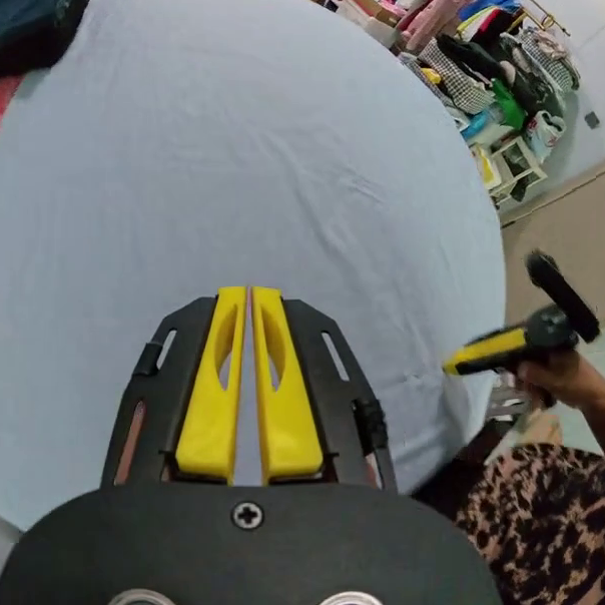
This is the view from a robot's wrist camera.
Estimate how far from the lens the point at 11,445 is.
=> 0.133 meters
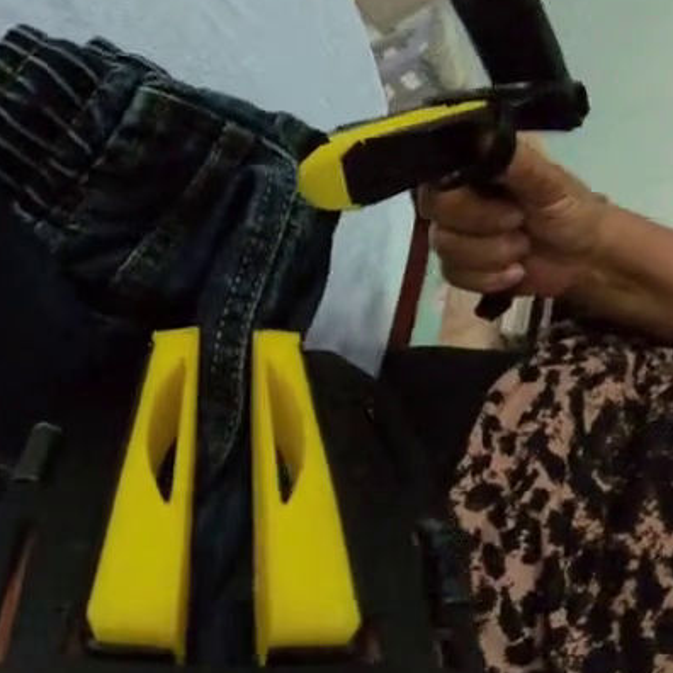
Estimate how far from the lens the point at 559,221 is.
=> 0.220 meters
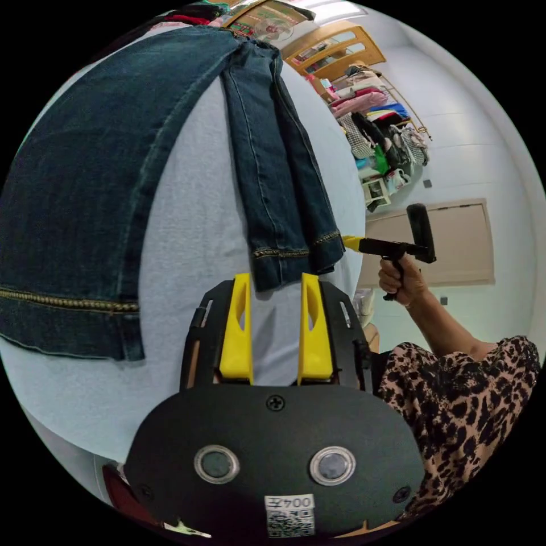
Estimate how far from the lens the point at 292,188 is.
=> 0.238 meters
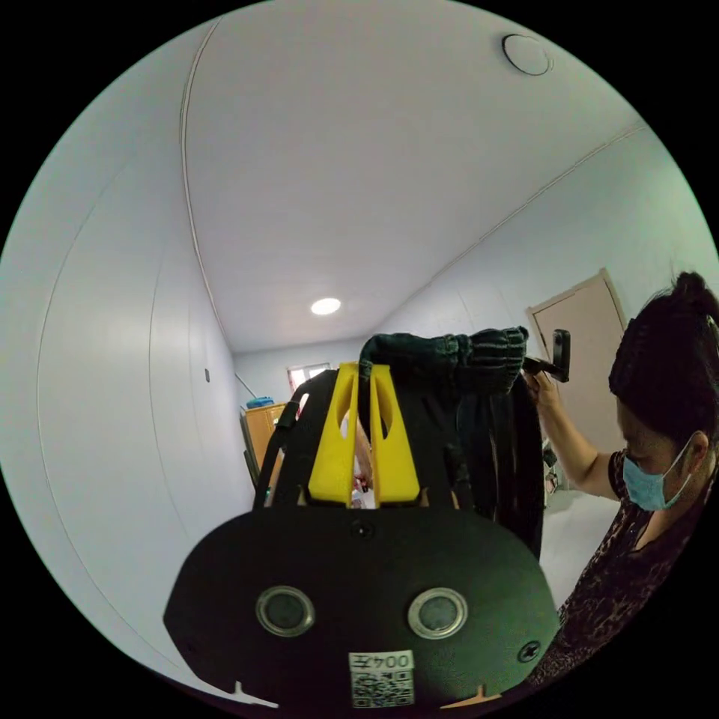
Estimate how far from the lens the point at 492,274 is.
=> 2.137 meters
